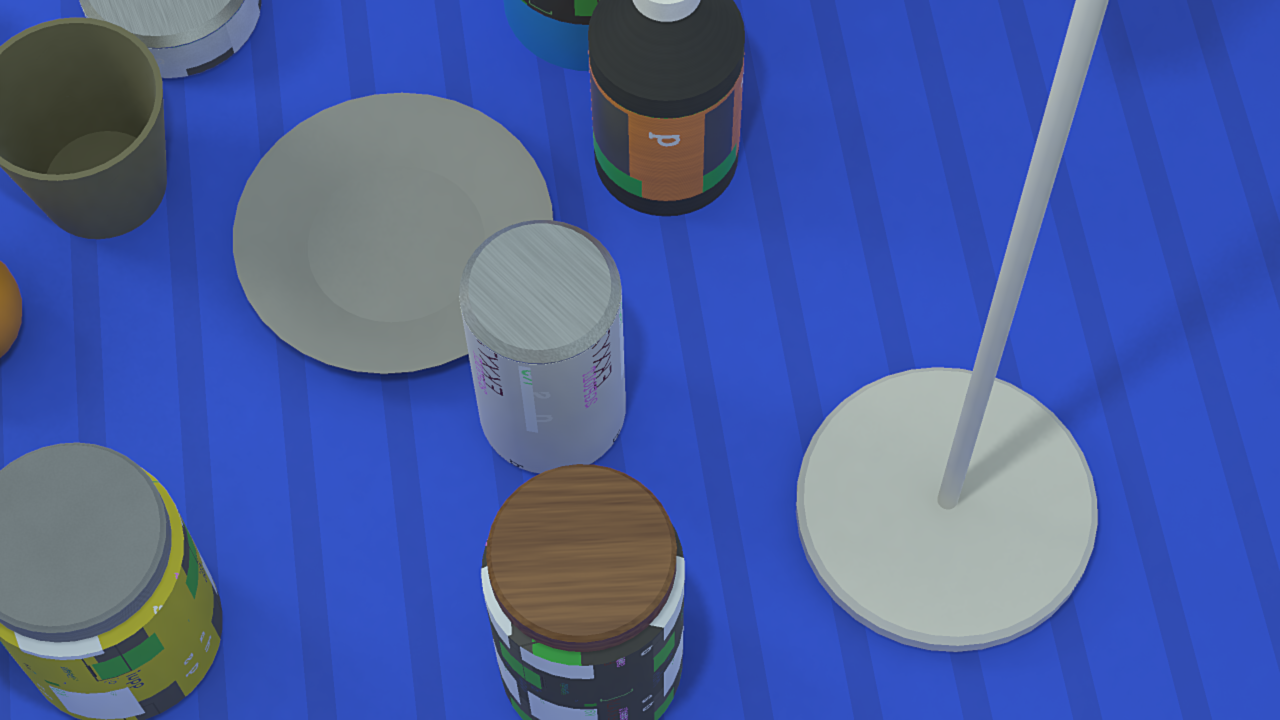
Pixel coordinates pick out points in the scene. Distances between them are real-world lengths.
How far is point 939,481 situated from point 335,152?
12.79 inches

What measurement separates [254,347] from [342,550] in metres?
0.110

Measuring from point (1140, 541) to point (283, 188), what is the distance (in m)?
0.425

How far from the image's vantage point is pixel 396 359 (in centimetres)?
103.7

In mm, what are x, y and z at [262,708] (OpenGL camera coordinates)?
(-161, -149, -983)

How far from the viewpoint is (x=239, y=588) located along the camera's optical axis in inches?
39.63

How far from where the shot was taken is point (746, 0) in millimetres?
1139

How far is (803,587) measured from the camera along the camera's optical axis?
39.54 inches

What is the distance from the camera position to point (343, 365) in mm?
1034

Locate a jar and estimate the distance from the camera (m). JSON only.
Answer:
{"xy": [102, 585], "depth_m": 0.885}

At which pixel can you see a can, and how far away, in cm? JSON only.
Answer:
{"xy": [545, 344], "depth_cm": 92.1}

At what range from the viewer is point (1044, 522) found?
1.001 metres

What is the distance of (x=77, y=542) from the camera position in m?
0.893

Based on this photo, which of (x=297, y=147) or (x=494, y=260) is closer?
(x=494, y=260)

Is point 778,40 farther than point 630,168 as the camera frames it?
Yes

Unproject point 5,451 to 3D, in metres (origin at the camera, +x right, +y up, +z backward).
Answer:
(-0.286, -0.041, -1.036)

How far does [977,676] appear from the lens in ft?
3.234

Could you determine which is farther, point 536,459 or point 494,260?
point 536,459

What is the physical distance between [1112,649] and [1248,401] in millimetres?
138
